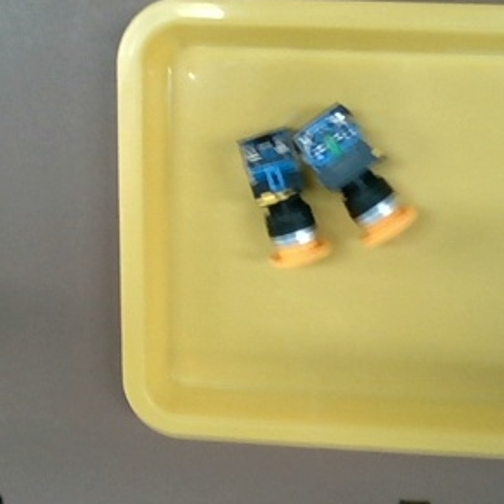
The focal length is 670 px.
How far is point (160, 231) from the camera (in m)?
0.421
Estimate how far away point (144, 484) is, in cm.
47.1
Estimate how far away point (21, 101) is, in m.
0.412
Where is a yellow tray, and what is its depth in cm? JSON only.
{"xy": [387, 433], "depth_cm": 42.5}
